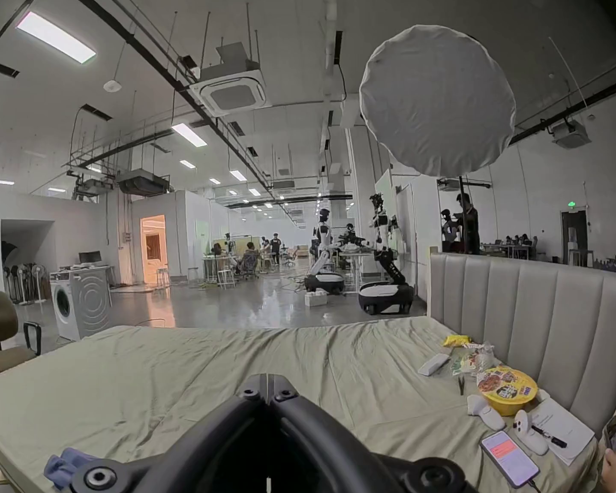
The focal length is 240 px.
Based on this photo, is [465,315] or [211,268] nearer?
[465,315]

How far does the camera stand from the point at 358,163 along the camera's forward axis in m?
6.231

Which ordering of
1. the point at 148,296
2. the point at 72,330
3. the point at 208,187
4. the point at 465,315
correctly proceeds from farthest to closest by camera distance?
the point at 208,187, the point at 148,296, the point at 72,330, the point at 465,315

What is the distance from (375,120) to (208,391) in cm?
145.6

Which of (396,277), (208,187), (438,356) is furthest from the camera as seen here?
(208,187)

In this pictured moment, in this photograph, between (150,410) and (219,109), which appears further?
(219,109)

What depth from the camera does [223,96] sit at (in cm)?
312.1

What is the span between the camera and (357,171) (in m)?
6.221

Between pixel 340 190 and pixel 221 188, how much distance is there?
13.233 feet

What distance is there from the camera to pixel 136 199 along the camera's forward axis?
692.8 centimetres

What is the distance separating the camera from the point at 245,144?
830.4 centimetres

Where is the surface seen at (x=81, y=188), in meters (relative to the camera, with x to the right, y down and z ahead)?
(-6.906, -2.091, 5.202)

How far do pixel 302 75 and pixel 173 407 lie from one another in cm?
672.1

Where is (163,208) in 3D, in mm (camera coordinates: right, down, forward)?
(-4644, -1352, 6921)

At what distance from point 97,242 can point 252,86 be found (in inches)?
275.55

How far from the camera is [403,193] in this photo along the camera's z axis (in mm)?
4053

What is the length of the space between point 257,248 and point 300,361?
21.448 feet

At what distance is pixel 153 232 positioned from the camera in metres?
7.027

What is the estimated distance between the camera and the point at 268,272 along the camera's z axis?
23.596 ft

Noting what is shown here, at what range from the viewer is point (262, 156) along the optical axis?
8.577 meters

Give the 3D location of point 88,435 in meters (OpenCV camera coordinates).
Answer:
(-0.512, 0.452, 0.287)

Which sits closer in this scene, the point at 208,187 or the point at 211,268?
the point at 211,268

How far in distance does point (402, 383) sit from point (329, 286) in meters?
3.575
